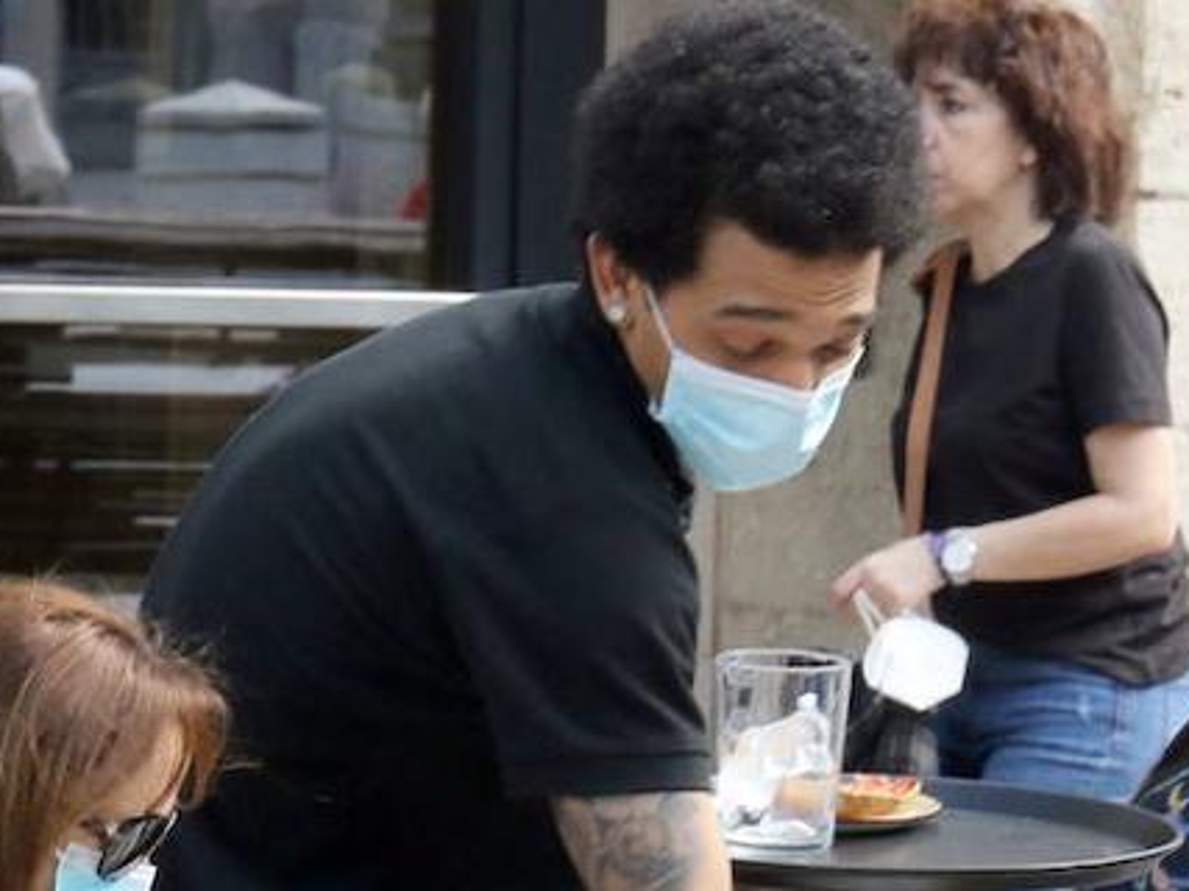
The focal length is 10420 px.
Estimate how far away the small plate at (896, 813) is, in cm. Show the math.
Opposite edges: (839, 812), (943, 808)
Real size ≈ 11.0 cm
Size in pixels = √((943 − 839)² + (812 − 808)²) = 104 px
Depth = focal length × real size ÷ size in pixels = 10420 × 11.0 ÷ 104 = 1102.1 cm
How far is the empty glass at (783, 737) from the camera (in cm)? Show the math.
Opposite edges: (783, 648), (783, 850)
Real size ≈ 20.8 cm
Size in pixels = 850 − 648 = 202 px
Depth = focal length × real size ÷ size in pixels = 10420 × 20.8 ÷ 202 = 1073.0 cm
